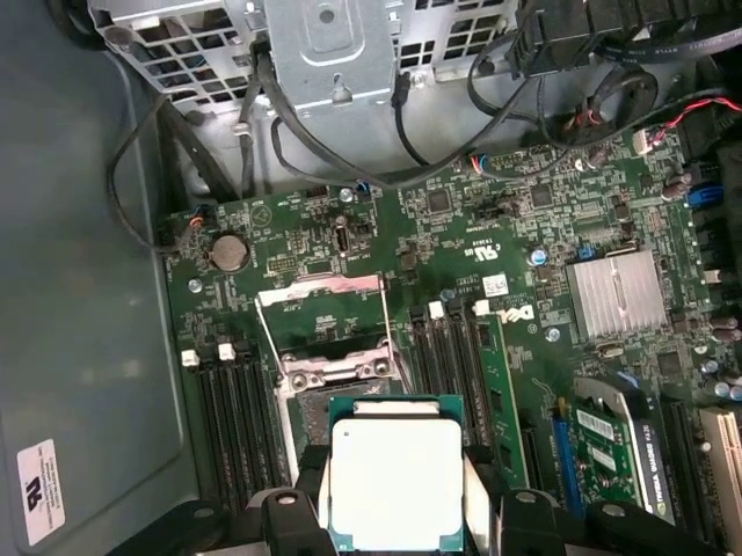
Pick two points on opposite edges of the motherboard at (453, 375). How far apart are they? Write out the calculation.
Actual size ≈ 30.6 cm
Edge pixels: (189, 419), (731, 330)
Size in pixels = √((731 − 189)² + (419 − 330)²) = 549 px
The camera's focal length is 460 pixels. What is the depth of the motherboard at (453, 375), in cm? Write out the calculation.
Depth = focal length × actual size / size in pixels = 460 × 30.6 / 549 = 25.6 cm
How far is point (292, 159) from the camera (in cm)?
28.1
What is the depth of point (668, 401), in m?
0.249
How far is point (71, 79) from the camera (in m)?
0.212
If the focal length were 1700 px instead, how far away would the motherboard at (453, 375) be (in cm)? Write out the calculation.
Depth = focal length × actual size / size in pixels = 1700 × 30.6 / 549 = 94.8 cm
